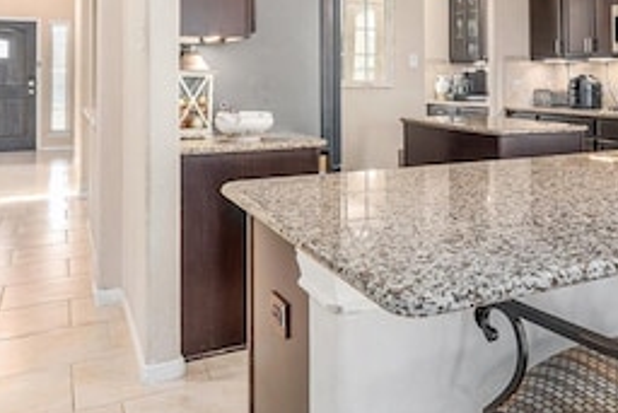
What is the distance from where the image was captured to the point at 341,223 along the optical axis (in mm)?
1232

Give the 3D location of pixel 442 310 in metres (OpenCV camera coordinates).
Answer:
(0.16, 0.12, 0.83)

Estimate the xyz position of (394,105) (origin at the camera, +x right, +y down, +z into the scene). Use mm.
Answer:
(756, -877, 5887)

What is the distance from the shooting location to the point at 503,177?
172 centimetres

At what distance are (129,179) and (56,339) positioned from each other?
757 mm

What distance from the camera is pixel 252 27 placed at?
3.11m

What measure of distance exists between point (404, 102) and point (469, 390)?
4787 millimetres

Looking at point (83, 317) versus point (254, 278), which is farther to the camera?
point (83, 317)

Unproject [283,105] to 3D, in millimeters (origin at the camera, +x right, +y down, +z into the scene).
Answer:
(-121, -601, 4108)

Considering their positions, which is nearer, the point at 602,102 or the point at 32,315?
the point at 32,315

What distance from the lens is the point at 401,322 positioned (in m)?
1.23

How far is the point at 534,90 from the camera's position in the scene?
6253 millimetres

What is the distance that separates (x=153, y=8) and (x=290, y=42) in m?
1.47

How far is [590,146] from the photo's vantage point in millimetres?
4961

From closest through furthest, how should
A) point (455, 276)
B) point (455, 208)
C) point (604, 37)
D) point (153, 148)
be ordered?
point (455, 276), point (455, 208), point (153, 148), point (604, 37)

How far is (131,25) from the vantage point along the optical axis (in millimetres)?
3095

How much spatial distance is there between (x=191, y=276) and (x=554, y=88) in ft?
14.5

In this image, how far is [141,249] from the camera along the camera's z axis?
3.03 meters

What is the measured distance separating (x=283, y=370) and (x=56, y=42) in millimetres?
10644

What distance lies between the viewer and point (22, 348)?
11.0 feet

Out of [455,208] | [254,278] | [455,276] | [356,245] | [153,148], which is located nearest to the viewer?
[455,276]

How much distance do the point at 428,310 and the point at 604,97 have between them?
18.1 feet

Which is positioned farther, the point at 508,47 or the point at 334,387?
the point at 508,47
